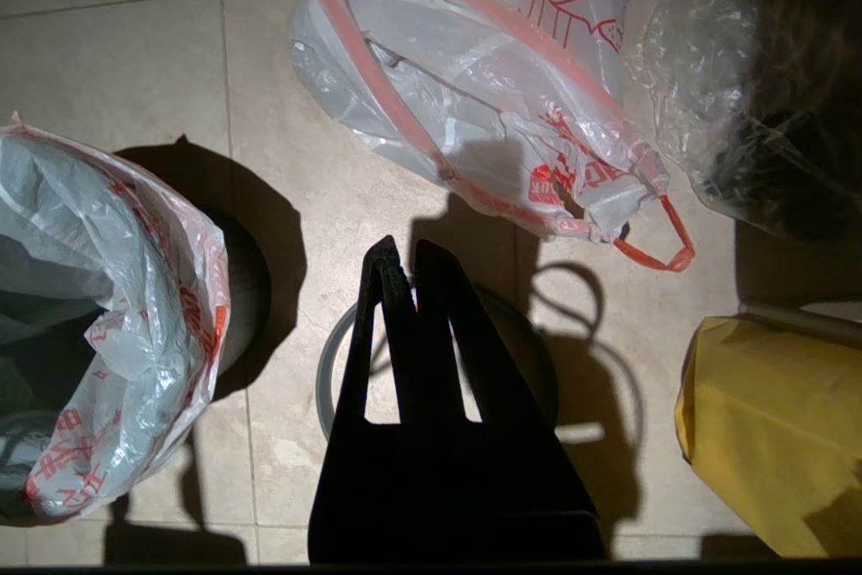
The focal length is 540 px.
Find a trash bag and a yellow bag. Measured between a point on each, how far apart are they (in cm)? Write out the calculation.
Trash bag: pixel (33, 264), depth ≈ 40.6 cm
Yellow bag: pixel (788, 409), depth ≈ 39.2 cm
Difference in the image plane ≈ 57.9 cm
Depth difference = 40.6 − 39.2 = 1.4 cm
Straight-line distance = √(difference in the image plane² + depth difference²) = √(57.9² + 1.4²) = 57.9 cm
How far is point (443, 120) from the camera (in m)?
0.401
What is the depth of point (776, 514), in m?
0.430
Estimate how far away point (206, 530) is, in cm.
62.0
